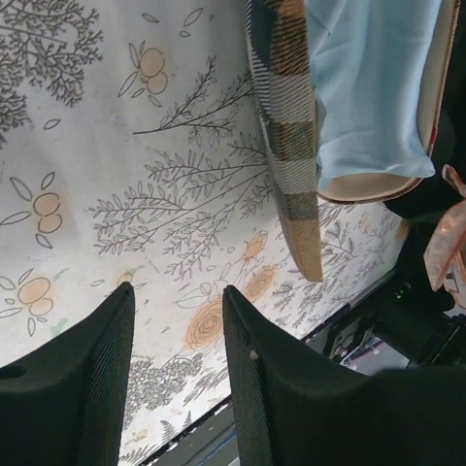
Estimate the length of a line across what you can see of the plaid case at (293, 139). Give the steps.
Physical size ~ 1.8 cm
Edges: (266, 142), (316, 137)
Size in pixels = sqrt((316 - 266)**2 + (142 - 137)**2) = 50 px
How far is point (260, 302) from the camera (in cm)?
29.1
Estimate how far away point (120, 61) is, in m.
0.137
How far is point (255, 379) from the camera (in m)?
0.080
